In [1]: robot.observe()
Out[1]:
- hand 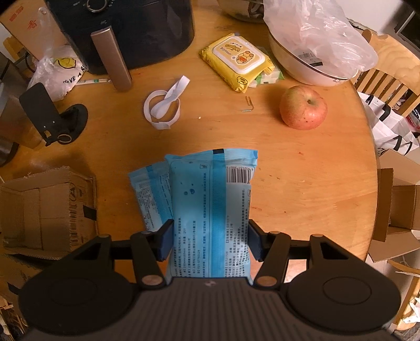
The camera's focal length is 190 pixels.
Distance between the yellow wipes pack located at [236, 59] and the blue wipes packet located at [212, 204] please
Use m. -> 0.277m
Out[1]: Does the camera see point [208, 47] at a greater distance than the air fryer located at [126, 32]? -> Yes
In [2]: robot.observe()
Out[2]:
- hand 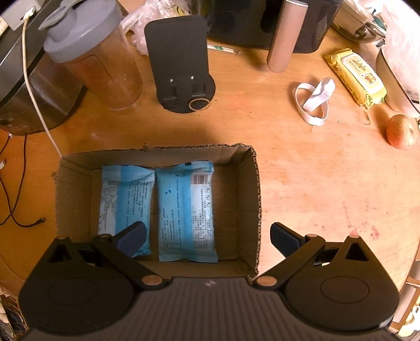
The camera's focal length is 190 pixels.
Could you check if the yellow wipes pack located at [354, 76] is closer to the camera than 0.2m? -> No
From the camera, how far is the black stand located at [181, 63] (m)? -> 0.193m
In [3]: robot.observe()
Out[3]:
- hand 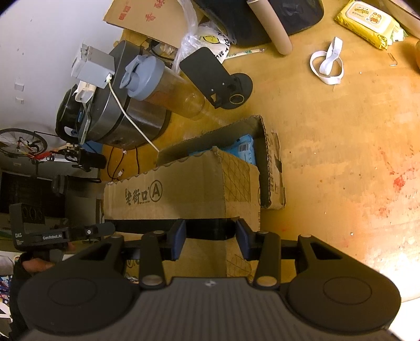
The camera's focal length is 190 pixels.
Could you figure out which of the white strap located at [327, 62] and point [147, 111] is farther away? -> Point [147, 111]
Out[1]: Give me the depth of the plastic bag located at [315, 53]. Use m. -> 0.196m
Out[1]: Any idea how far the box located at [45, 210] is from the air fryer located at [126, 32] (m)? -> 0.355m
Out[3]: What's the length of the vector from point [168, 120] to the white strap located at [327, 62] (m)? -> 0.405m
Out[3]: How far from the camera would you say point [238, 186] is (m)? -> 0.149m
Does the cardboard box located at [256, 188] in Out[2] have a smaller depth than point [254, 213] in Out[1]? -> Yes
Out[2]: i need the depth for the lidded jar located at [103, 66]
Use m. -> 0.164m
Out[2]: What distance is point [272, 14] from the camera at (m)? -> 0.211m
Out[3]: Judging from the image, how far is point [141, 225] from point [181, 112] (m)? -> 0.290m
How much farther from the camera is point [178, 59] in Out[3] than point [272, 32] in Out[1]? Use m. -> 0.146m
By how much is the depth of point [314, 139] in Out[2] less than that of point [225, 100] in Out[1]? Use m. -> 0.049m
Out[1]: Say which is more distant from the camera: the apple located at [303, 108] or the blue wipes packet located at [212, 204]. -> The apple
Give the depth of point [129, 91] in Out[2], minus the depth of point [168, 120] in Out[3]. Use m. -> -0.266m
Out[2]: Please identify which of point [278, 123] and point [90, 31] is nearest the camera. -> Point [90, 31]
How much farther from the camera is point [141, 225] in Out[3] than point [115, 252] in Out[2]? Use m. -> 0.111m
